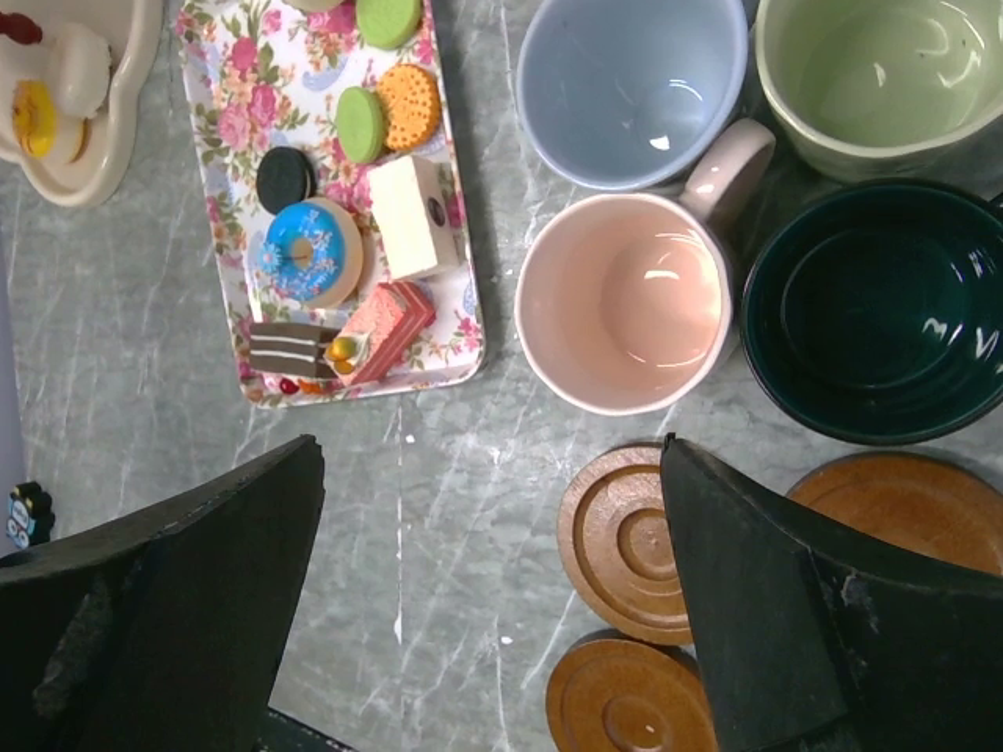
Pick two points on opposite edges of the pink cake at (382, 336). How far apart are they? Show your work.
Actual size ≈ 3.9 cm
Edges: (354, 312), (402, 353)
Apparent size = √((402 - 354)² + (353 - 312)²) = 63 px
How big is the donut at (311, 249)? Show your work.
Actual size ≈ 6.5 cm
Edges: (296, 300), (332, 203)
Apparent size = √((332 - 296)² + (300 - 203)²) = 103 px
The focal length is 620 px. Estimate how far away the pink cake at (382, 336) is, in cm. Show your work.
Distance = focal length · actual size / apparent size = 620 · 3.9 / 63 = 38.4 cm
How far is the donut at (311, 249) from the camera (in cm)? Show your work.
Distance = focal length · actual size / apparent size = 620 · 6.5 / 103 = 39.1 cm
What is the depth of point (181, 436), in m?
0.522
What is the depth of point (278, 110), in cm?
42.2
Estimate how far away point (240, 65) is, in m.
0.434
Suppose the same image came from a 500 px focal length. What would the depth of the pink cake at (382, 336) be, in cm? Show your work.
Distance = focal length · actual size / apparent size = 500 · 3.9 / 63 = 31.0 cm
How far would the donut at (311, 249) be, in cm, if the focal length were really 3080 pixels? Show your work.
Distance = focal length · actual size / apparent size = 3080 · 6.5 / 103 = 194.4 cm
